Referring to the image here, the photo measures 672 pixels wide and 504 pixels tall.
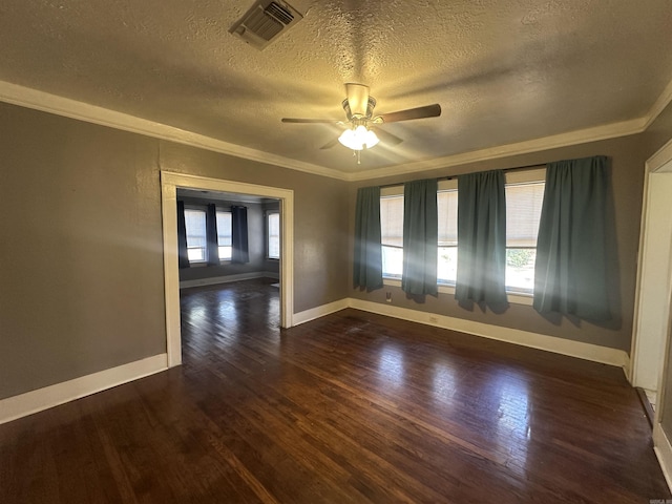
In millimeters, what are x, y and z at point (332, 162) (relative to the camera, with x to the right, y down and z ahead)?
(-56, -1374, 4172)

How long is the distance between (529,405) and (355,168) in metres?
3.80

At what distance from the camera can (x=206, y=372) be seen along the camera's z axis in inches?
111

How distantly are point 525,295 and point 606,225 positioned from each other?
1.10 meters

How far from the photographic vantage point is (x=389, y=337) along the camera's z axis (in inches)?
148

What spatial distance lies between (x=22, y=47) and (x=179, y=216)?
5.73 m

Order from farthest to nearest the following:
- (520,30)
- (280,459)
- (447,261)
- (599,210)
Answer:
(447,261)
(599,210)
(280,459)
(520,30)

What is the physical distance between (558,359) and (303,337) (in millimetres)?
3022

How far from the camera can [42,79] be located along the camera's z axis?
1926 mm

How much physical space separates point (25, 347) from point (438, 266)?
4.50 metres

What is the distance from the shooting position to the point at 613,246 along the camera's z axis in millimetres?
2869

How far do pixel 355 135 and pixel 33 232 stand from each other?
2.65m

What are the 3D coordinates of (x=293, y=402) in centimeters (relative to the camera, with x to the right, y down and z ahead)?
(-36, 129, 233)

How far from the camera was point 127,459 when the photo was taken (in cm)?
174

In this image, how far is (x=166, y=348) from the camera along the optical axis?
2904 mm

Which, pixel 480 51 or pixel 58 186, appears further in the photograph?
pixel 58 186

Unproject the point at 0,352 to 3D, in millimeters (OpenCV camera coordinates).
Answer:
(-2519, 753, 2047)

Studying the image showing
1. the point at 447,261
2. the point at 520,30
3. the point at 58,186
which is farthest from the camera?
the point at 447,261

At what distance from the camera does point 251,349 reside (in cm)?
338

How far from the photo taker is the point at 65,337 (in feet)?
7.57

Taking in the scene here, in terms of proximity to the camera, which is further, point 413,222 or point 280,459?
point 413,222

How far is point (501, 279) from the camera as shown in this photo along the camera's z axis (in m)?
3.52

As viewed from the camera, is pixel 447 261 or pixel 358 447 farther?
pixel 447 261
